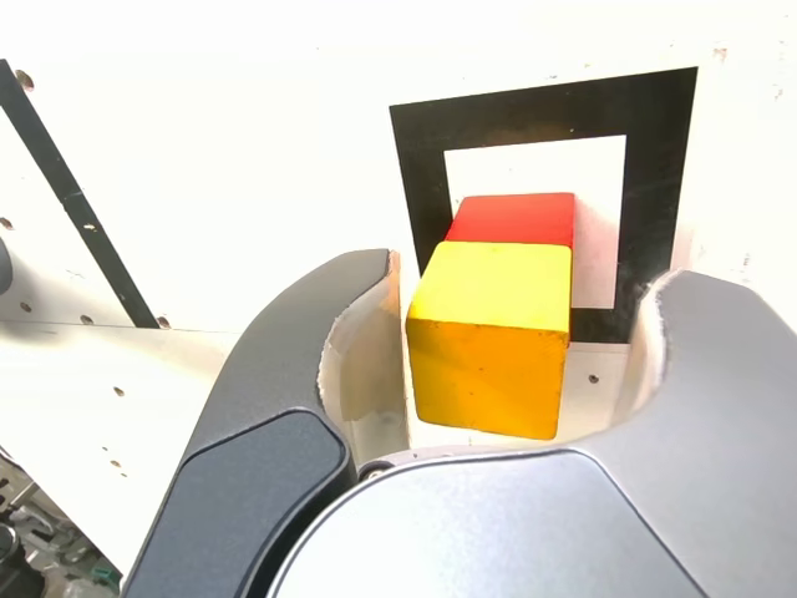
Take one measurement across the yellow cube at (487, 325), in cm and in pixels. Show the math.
True size ≈ 5.4 cm
Edges: (483, 430), (491, 243)
Size in pixels = √((491 - 483)² + (430 - 243)²) = 187 px
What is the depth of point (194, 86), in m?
0.193
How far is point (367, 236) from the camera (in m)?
0.210
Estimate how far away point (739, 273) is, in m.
0.173
